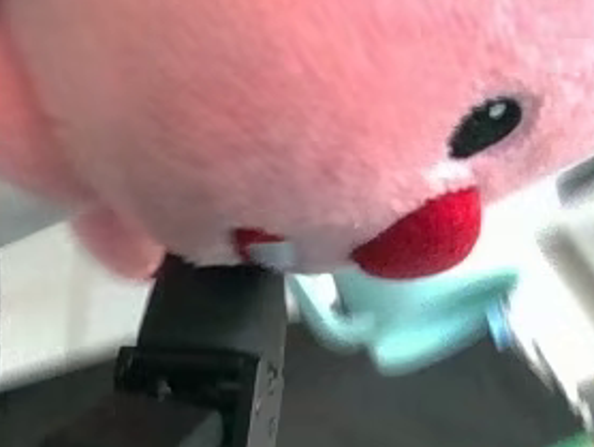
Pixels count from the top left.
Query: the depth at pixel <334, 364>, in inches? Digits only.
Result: 36.2
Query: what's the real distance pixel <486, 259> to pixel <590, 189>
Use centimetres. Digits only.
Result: 27.9
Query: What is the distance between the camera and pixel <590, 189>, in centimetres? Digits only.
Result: 63.2
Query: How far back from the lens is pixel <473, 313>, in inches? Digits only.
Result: 16.6
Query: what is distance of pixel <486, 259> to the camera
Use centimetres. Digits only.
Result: 38.4
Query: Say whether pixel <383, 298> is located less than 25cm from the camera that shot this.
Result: no
